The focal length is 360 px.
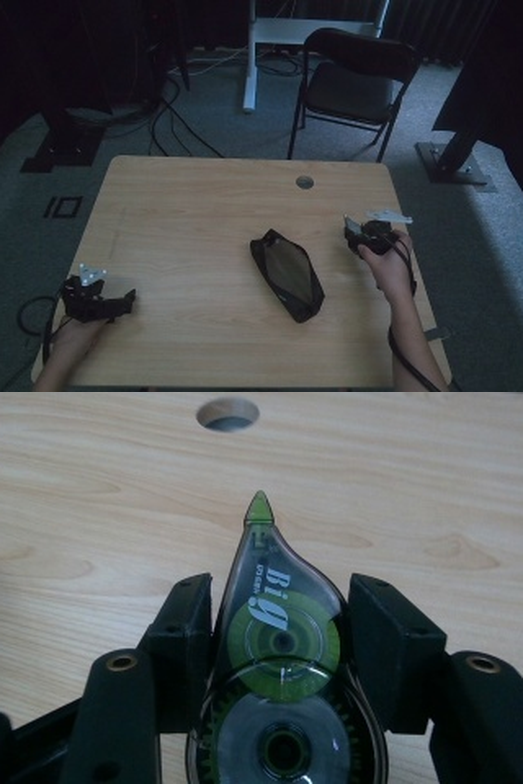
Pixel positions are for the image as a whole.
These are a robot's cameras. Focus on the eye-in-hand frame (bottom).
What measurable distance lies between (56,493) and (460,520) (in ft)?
0.834

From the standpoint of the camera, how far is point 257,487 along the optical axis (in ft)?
0.755

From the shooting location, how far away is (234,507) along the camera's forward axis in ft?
0.722

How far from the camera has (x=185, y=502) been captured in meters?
0.222

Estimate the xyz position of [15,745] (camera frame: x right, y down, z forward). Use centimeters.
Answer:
(-4.2, 2.7, 5.8)

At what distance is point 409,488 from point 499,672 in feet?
0.609

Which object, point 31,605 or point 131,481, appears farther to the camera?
point 131,481

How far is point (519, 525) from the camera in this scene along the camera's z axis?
213 mm

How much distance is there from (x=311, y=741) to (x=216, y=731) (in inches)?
0.89

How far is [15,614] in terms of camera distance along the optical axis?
17.6cm

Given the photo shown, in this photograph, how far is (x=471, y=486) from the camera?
0.760 ft

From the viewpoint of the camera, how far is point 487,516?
0.710ft

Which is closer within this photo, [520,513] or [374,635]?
[374,635]

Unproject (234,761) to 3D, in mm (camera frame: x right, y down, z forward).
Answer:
(-6, 41, 83)

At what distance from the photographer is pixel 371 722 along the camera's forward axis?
8.6cm

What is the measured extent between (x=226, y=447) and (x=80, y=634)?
0.537 ft

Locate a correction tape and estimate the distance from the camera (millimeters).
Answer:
(275,662), 88 millimeters

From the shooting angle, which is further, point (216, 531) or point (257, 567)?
point (216, 531)
